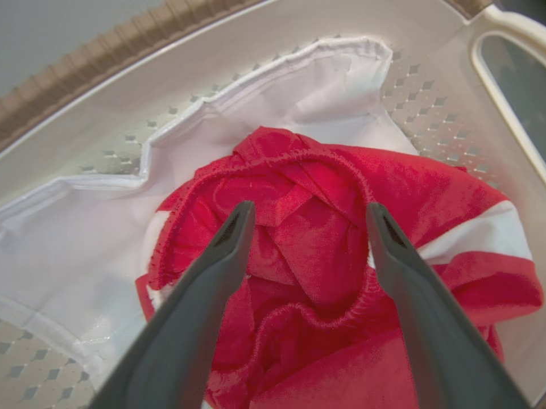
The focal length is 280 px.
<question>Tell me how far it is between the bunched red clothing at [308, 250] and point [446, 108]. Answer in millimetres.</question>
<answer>About 122 mm apart.</answer>
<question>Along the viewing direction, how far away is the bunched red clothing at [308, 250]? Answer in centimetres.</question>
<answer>Somewhere near 16.5 cm.</answer>
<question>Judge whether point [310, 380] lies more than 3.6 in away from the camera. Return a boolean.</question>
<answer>True</answer>
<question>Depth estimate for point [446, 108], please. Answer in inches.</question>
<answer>I'd estimate 6.2 in.</answer>
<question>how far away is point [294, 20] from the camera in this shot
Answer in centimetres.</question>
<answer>Close to 13.9 cm.</answer>
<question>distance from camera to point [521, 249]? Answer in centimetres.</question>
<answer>It's about 13.7 cm away.</answer>
